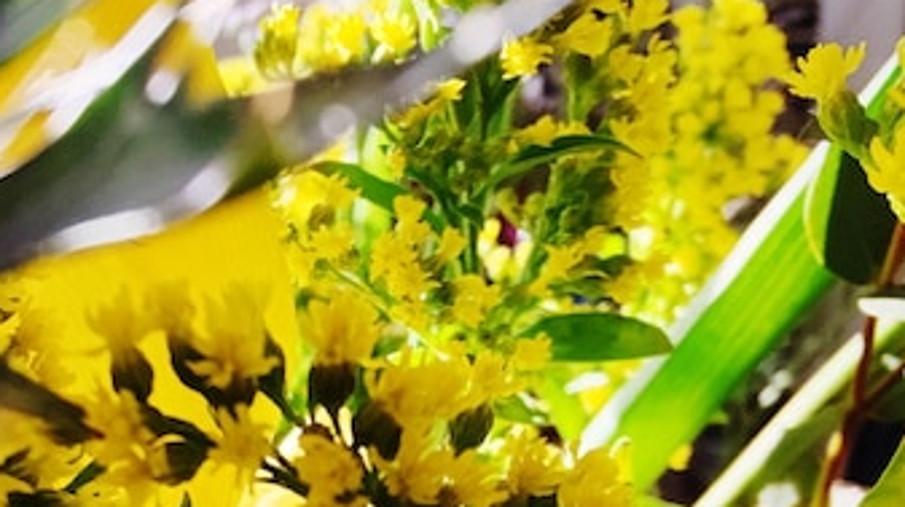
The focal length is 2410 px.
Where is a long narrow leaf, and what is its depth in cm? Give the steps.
Location: (726, 325)
Endpoints: (635, 481), (892, 63)
Span in pixels = √((892 - 635)² + (481 - 63)²) = 491 px
True span ≈ 9.3 cm
Depth = focal length × true span / span in pixels = 2410 × 9.3 / 491 = 45.6 cm
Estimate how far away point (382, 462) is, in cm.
33.1
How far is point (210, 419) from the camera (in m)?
0.326
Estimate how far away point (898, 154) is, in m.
0.369
